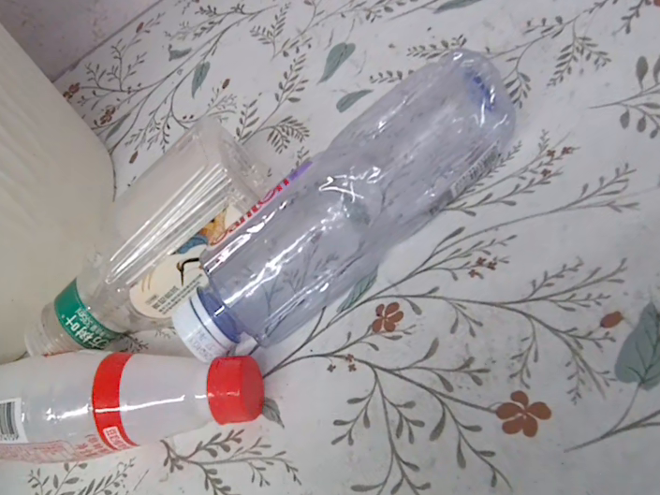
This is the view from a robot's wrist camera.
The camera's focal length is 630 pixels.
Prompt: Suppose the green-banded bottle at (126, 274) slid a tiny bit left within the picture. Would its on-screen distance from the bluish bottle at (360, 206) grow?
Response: Yes

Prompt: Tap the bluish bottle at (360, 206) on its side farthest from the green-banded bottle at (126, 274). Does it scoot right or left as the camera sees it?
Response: Left

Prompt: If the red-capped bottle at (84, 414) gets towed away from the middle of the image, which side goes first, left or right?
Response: Left

